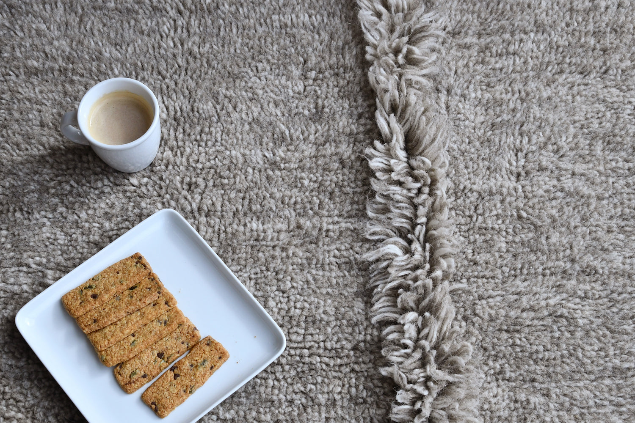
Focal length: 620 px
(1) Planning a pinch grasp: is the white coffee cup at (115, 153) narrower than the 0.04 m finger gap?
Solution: no
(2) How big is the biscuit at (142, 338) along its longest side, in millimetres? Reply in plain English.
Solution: The actual length of the biscuit at (142, 338) is close to 79 mm.
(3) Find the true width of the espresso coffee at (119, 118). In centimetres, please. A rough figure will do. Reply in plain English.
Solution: The breadth of the espresso coffee at (119, 118) is about 6 cm.
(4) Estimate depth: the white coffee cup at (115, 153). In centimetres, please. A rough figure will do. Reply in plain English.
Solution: The distance between the lens and the white coffee cup at (115, 153) is 52 cm.
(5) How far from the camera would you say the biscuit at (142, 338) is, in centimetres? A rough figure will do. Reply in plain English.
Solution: The biscuit at (142, 338) sits 52 cm from the camera.
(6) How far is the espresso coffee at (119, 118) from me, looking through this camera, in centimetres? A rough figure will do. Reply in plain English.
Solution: The distance from the camera to the espresso coffee at (119, 118) is 54 cm.
